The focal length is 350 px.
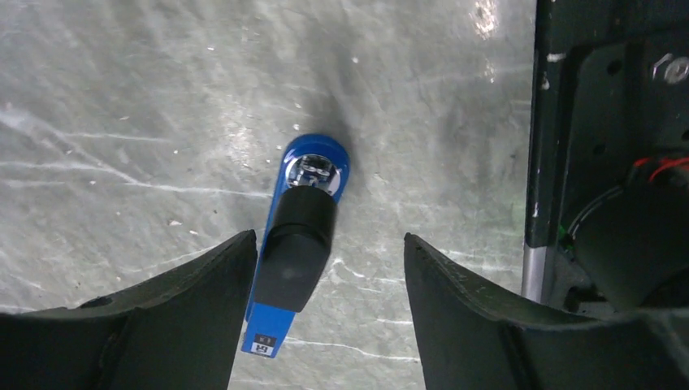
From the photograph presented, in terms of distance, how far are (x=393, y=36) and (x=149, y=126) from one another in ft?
0.43

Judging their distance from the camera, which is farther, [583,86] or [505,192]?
[505,192]

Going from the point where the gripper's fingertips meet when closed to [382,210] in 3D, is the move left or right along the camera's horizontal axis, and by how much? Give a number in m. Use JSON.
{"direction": "right", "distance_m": 0.029}

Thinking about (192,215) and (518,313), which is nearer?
(518,313)

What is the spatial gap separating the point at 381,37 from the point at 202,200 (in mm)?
134

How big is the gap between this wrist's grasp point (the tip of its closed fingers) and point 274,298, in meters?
0.04

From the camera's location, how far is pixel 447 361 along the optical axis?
0.09 meters

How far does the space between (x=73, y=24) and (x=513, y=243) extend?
0.858 ft

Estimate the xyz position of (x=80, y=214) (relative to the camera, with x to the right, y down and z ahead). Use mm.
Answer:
(-163, 11, 215)

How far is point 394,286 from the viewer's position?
0.795 feet

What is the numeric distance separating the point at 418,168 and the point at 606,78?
0.308 feet

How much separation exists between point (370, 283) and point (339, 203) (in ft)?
0.23

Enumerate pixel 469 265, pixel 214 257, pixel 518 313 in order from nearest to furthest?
pixel 518 313
pixel 214 257
pixel 469 265

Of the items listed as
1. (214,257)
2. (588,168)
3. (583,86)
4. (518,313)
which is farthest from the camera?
(588,168)

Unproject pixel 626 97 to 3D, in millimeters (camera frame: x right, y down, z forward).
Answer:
(132, -46, 161)

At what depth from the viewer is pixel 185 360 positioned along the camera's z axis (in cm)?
8.2

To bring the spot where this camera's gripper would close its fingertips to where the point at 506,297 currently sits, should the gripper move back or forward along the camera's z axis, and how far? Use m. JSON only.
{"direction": "back", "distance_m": 0.069}

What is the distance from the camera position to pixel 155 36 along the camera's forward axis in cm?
15.9

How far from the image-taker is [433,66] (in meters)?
0.16

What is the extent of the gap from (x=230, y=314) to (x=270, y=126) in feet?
0.33

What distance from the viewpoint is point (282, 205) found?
0.15 metres

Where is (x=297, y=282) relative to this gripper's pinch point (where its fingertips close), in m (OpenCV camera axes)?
(-0.014, 0.020, 0.004)

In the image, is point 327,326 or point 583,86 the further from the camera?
point 327,326

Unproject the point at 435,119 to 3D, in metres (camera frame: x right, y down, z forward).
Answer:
(0.046, -0.040, 0.178)

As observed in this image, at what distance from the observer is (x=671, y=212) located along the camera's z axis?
6.04 inches

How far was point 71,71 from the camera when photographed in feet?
0.55

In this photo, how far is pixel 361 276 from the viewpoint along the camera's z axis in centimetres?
23.8
